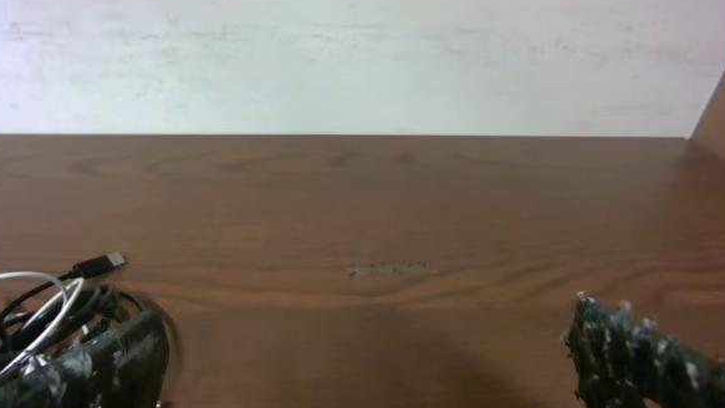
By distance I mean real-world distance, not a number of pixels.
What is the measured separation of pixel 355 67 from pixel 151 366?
519mm

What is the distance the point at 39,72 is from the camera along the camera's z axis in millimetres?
540

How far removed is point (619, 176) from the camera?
52.5cm

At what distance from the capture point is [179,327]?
298 mm

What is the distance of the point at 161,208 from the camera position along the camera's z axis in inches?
16.91

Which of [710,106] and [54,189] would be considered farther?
[710,106]

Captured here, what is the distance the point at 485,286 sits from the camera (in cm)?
34.6

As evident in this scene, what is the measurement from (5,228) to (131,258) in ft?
0.49

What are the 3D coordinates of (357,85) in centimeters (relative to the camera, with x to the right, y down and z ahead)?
(-0.7, -16.7, 56.7)

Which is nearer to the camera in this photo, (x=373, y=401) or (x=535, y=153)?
(x=373, y=401)

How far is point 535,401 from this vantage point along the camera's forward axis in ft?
0.85

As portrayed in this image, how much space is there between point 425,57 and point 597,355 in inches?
20.56

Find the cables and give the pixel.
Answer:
[31,311]

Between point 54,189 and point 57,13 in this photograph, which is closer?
point 54,189

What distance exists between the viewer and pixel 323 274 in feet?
1.16

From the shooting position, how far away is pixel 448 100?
0.58 metres

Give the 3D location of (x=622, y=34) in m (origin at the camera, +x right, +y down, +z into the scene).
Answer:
(0.351, -0.229, 0.545)

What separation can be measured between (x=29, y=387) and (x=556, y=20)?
2.049 ft
